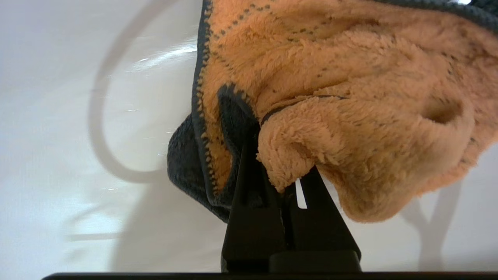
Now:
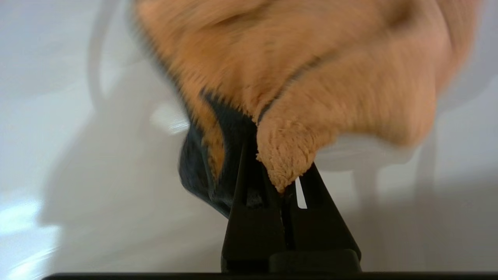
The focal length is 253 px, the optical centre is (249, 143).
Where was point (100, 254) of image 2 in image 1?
out of view
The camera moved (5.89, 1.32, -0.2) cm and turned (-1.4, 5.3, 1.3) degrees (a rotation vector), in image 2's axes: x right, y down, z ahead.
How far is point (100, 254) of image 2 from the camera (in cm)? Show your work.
Match in image 1: out of view, so can't triangulate
Depth by eye ~ 16.7 cm
